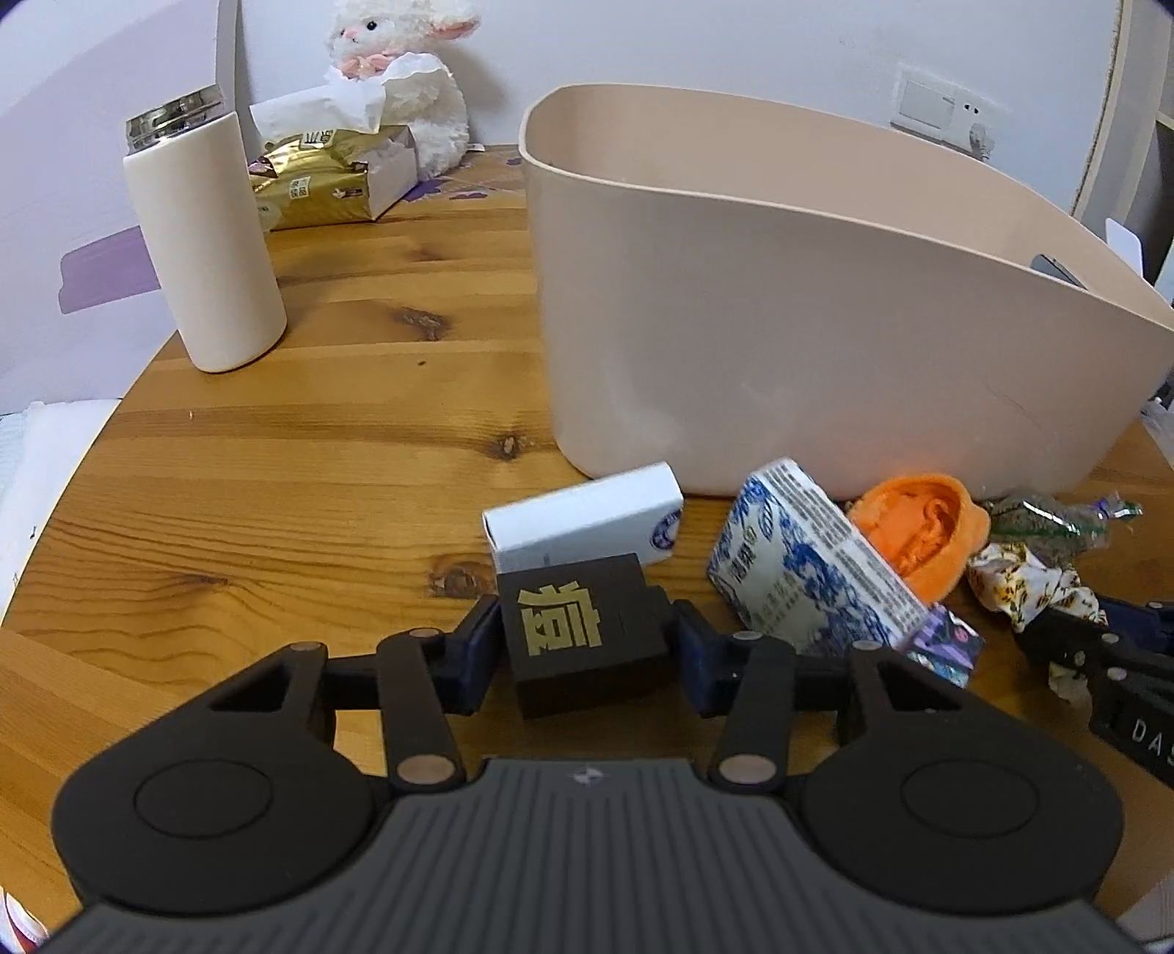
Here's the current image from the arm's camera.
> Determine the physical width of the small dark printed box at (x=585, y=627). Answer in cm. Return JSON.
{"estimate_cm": 4.0}
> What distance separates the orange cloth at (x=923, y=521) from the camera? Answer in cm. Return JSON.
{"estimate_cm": 16.0}
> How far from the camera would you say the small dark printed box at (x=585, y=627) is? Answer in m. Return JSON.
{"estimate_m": 0.128}
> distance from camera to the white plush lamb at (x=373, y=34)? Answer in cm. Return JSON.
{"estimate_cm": 34.6}
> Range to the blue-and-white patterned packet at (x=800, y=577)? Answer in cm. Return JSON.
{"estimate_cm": 13.7}
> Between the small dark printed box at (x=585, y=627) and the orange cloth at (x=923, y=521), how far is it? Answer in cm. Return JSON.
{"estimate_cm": 12.0}
